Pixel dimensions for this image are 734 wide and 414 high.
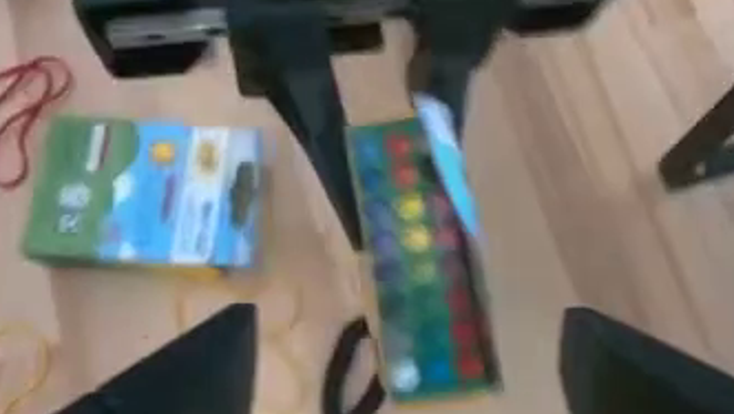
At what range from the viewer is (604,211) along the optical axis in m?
0.360

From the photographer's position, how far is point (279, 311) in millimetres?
354

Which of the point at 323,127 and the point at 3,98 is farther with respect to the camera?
the point at 3,98

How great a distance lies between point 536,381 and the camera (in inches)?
13.24

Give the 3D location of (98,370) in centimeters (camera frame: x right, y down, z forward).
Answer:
(-13.2, 8.1, 34.9)

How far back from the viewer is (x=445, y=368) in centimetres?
20.2

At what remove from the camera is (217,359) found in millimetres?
84

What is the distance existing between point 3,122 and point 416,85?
0.270 metres

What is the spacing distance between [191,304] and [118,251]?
0.045 metres

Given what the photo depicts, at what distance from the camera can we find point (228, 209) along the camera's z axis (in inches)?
13.53

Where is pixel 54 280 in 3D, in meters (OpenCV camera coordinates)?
(-0.161, 0.038, 0.365)

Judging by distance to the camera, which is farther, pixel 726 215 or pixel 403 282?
pixel 726 215

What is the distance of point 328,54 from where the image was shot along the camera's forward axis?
0.222 meters

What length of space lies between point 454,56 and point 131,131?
195mm

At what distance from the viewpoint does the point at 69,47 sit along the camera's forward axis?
40.7cm

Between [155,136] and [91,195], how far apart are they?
0.140 feet

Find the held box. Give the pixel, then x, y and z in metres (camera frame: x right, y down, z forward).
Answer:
(423, 260), at (0.017, 0.016, 0.213)

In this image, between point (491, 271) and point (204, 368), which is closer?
point (204, 368)
